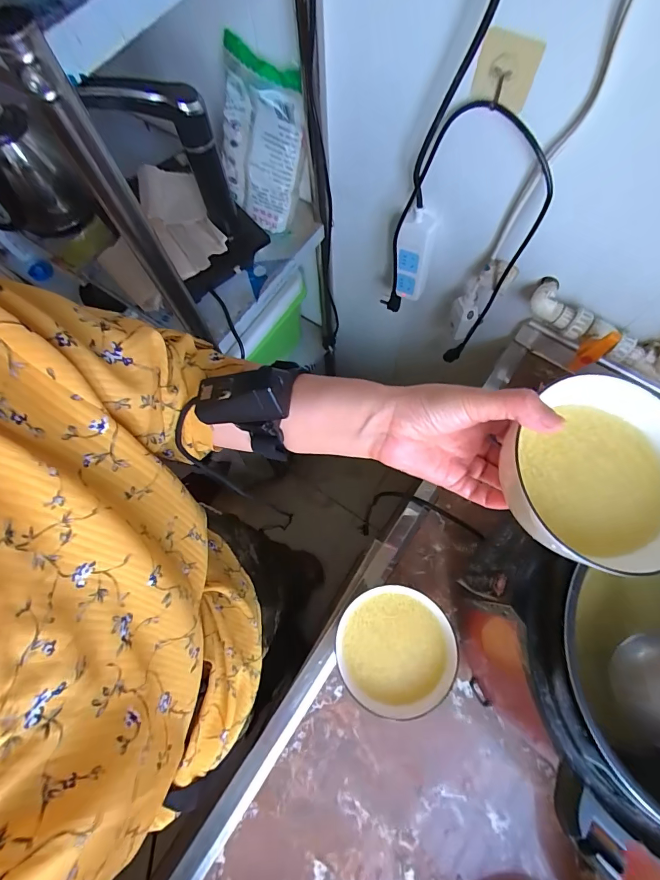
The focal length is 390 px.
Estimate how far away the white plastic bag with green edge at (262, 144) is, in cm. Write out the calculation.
Edge pixels: (225, 29), (281, 233)
Physical size ≈ 31.7 cm
Size in the image = √((281 − 225)² + (233 − 29)²) = 212 px
Depth = focal length × physical size / size in the image = 390 × 31.7 / 212 = 58.3 cm
